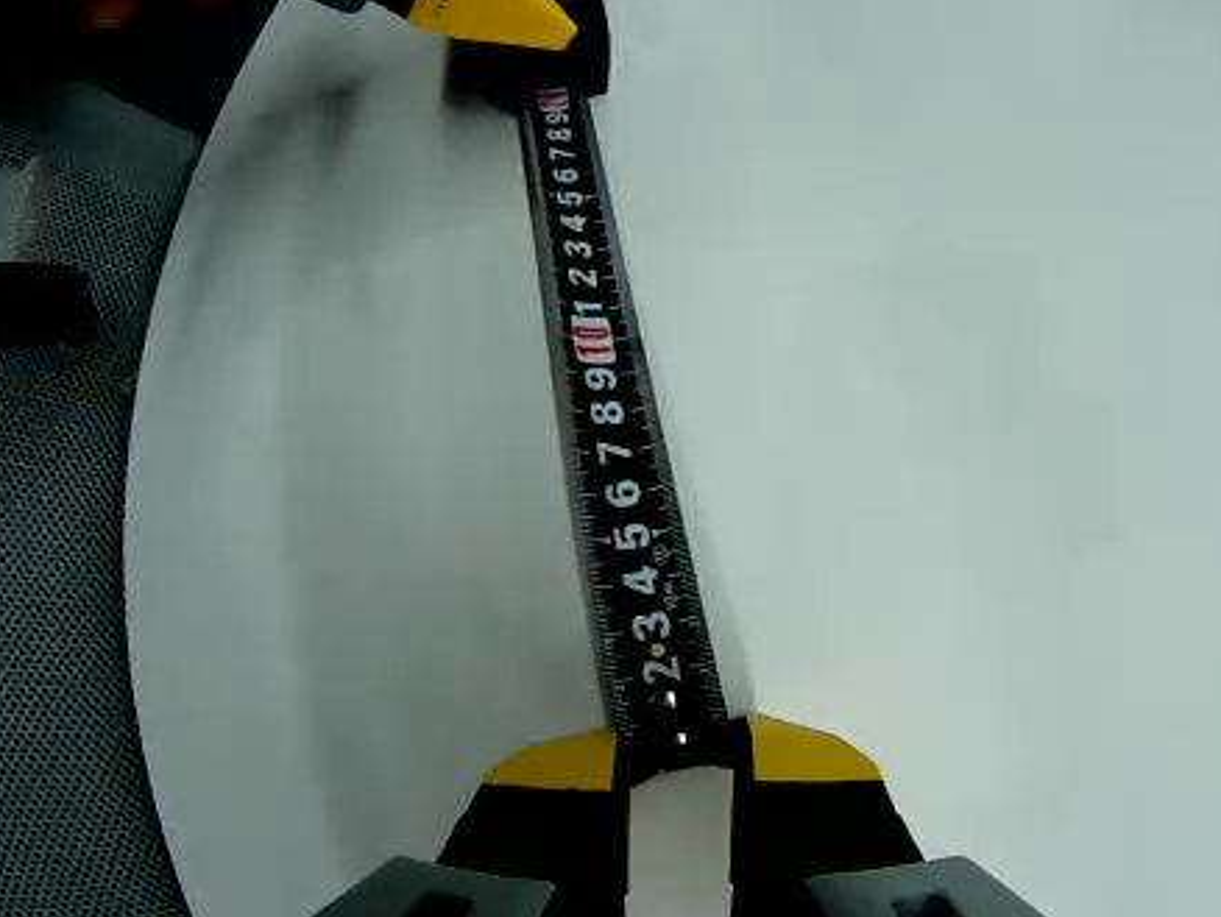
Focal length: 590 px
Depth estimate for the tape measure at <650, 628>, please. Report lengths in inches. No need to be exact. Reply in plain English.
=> Along the camera's viewing axis, the tape measure at <650, 628> is 4 in out.
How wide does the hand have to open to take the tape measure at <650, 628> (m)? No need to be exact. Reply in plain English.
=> In reality, the tape measure at <650, 628> is 0.02 m wide.
